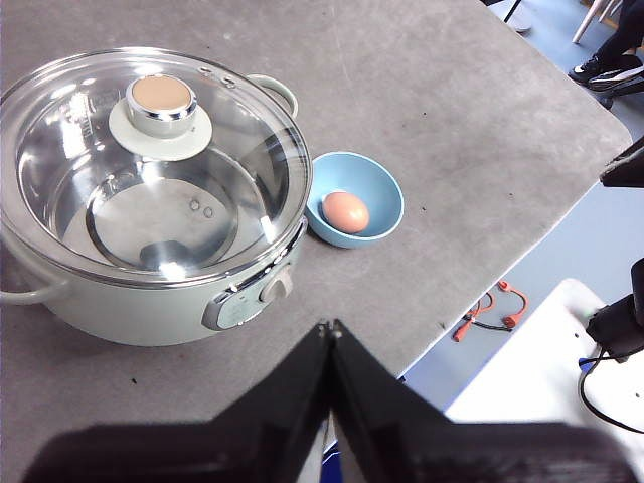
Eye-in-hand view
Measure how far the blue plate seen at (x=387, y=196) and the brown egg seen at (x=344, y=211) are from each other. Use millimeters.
approx 61 mm
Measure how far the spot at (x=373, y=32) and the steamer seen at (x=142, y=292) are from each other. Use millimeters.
approx 635 mm
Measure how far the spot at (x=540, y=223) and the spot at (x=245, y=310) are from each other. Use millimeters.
approx 448 mm
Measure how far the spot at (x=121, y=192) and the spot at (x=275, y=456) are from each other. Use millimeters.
approx 424 mm
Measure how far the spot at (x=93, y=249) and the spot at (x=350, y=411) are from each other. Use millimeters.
approx 357 mm
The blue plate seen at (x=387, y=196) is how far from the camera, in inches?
Looks like 21 in.
